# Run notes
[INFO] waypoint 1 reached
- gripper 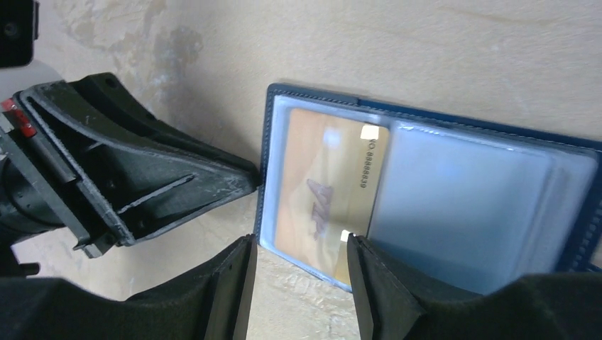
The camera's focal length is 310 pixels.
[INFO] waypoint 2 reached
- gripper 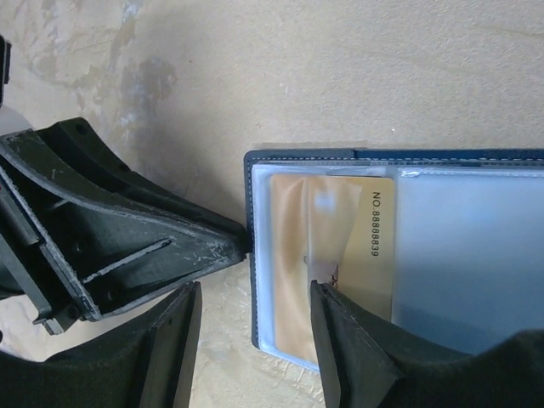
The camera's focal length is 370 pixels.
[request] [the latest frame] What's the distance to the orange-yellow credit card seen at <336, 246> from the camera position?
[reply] 15.9 cm
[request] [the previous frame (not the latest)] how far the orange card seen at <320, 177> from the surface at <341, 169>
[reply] 1.2 cm
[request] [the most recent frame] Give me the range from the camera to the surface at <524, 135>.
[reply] 11.7 cm
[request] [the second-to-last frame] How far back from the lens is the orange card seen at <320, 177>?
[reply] 16.5 cm
